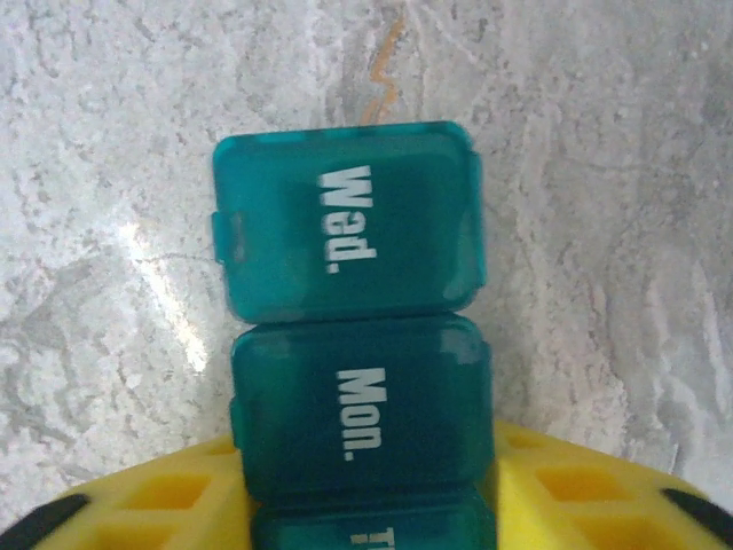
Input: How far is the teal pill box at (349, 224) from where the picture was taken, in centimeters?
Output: Roughly 6.6cm.
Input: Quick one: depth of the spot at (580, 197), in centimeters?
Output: 8.9cm.
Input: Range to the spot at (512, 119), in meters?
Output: Close to 0.088m.
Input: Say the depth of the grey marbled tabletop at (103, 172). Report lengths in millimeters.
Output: The camera is 88mm from the grey marbled tabletop at (103, 172).
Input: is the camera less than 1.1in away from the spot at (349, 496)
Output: no
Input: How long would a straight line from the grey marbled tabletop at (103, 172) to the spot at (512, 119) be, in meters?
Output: 0.082m
